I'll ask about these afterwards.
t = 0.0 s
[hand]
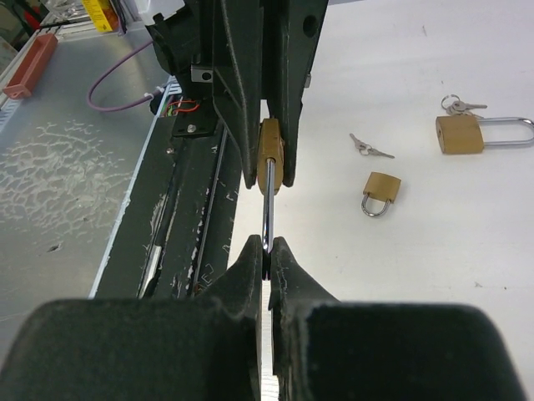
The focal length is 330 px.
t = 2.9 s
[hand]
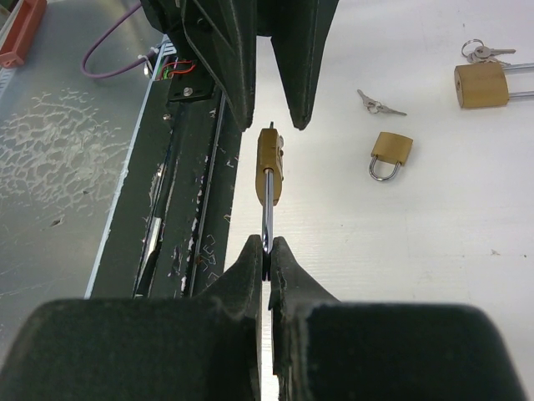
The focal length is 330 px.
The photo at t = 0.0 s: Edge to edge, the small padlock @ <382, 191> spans 1.5 inches.
